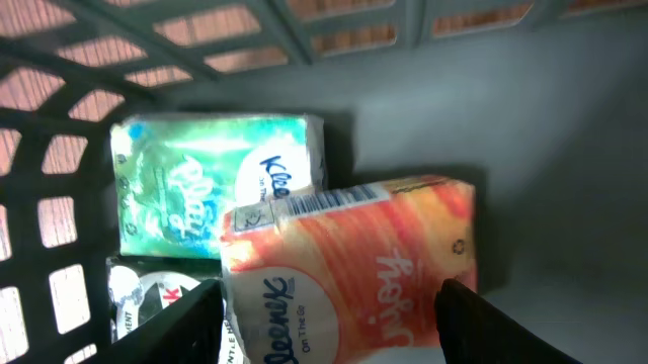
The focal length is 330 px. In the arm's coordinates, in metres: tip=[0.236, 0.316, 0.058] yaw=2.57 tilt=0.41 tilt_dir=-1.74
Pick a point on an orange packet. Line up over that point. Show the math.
Orange packet: pixel (342, 256)
Spot straight below the gripper: (322, 299)
Error right in the picture ≈ 0.007 m
Error up in the picture ≈ 0.015 m
Picture right, in the arm's axes = (cos(yaw), sin(yaw)) = (cos(2.57), sin(2.57)) = (-0.841, 0.541)
Picture up, in the arm's axes = (-sin(yaw), cos(yaw)) = (-0.541, -0.841)
Move = error right × picture right + error up × picture up = 0.007 × (-0.841, 0.541) + 0.015 × (-0.541, -0.841) = (-0.014, -0.009) m
New position = tip + move = (0.236, 0.316) + (-0.014, -0.009) = (0.222, 0.307) m
Length of the move = √((-0.014)² + (-0.009)²) = 0.017 m
Lined up before the move (within 0.02 m)? 0.017 < 0.02, so yes
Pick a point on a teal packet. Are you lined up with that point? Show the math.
Teal packet: pixel (204, 163)
Spot straight below the gripper: (322, 299)
Error right in the picture ≈ -0.044 m
Error up in the picture ≈ 0.038 m
Picture right, in the arm's axes = (cos(yaw), sin(yaw)) = (cos(2.57), sin(2.57)) = (-0.841, 0.541)
Picture up, in the arm's axes = (-sin(yaw), cos(yaw)) = (-0.541, -0.841)
Move = error right × picture right + error up × picture up = -0.044 × (-0.841, 0.541) + 0.038 × (-0.541, -0.841) = (0.016, -0.056) m
New position = tip + move = (0.236, 0.316) + (0.016, -0.056) = (0.252, 0.260) m
Length of the move = √(0.016² + (-0.056)²) = 0.058 m
Lined up (within 0.02 m)? 0.058 ≥ 0.02, so no
